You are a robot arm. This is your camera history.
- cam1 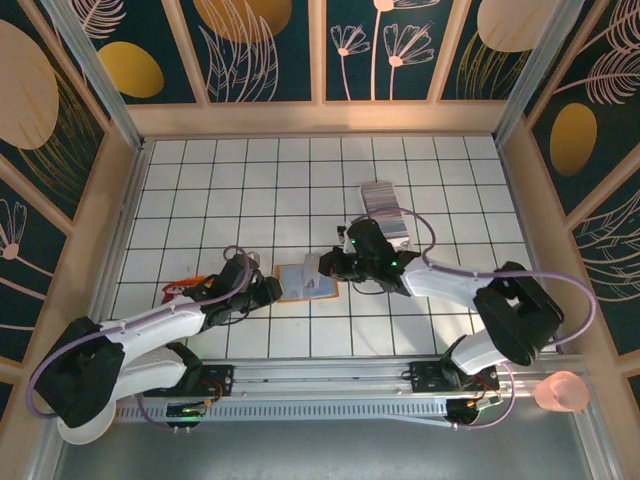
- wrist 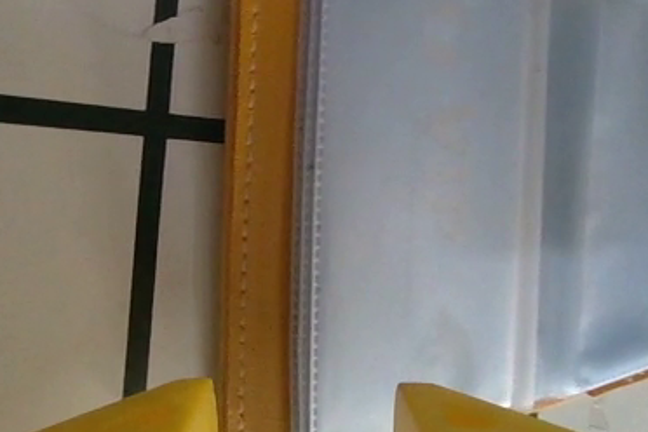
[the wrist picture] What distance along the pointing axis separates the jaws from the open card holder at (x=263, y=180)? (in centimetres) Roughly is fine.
3 cm
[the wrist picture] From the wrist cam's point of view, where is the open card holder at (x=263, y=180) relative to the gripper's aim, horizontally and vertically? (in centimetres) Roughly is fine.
left: 1 cm, up: 2 cm
